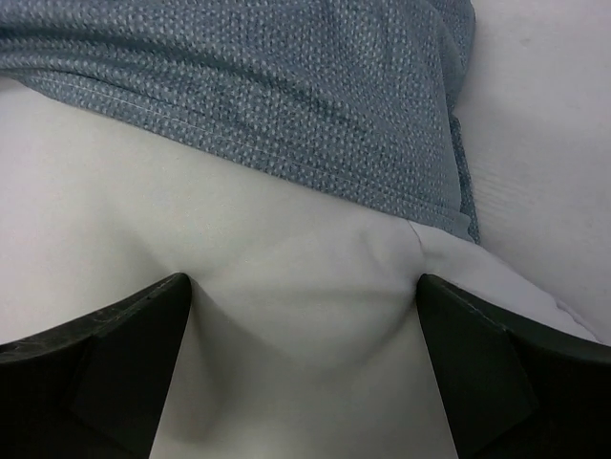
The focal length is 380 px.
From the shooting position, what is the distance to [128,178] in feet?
0.478

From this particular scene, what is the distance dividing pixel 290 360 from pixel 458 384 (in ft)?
0.207

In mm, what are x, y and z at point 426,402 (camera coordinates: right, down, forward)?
(51, 72, 154)

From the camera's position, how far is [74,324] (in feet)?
0.304

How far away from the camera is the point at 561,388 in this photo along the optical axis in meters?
0.063

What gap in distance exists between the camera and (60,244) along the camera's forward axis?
144 mm

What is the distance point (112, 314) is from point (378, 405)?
10.8 centimetres

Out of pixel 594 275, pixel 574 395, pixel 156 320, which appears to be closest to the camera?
pixel 574 395

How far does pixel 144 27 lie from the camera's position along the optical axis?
12.6cm

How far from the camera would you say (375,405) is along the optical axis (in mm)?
151

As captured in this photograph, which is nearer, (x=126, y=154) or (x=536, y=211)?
(x=126, y=154)

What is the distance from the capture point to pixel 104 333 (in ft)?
0.284

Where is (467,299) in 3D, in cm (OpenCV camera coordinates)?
(4.7, 2.1, 10.8)

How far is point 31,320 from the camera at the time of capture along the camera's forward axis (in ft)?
0.468

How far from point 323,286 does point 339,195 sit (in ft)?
0.111

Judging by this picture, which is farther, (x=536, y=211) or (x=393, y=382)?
(x=536, y=211)

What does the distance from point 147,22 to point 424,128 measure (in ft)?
0.353

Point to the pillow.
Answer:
(314,296)
